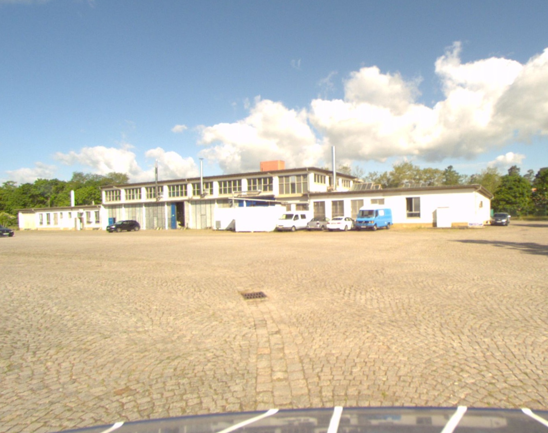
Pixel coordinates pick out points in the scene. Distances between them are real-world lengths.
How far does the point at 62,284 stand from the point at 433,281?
9.72 m

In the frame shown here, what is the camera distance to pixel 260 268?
1200 cm

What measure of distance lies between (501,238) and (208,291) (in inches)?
752

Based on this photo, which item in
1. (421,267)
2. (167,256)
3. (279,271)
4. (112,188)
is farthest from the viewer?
(112,188)

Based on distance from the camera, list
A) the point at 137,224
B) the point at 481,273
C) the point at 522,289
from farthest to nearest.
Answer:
the point at 137,224, the point at 481,273, the point at 522,289

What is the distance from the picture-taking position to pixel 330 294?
7.39 metres

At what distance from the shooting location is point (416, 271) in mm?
9125

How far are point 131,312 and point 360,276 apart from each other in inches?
201

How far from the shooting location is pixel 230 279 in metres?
10.7

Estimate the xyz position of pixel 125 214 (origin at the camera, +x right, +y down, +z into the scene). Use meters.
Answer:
(-23.15, -0.28, 64.92)

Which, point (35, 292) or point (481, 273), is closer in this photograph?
point (481, 273)

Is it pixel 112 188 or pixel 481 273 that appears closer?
pixel 481 273

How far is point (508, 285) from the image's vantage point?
6.76 metres

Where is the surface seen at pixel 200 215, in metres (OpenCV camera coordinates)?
(-9.85, -0.14, 55.11)

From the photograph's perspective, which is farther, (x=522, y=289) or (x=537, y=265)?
(x=537, y=265)

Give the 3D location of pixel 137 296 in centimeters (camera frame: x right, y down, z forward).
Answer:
(-281, 173, 848)

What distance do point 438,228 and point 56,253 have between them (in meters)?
28.5

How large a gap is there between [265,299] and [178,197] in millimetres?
51513

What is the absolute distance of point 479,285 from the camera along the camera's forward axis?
22.9ft

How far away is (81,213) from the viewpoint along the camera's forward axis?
71.2m

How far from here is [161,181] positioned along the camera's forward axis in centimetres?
5886

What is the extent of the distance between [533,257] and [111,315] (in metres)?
13.0

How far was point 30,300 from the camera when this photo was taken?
866 centimetres
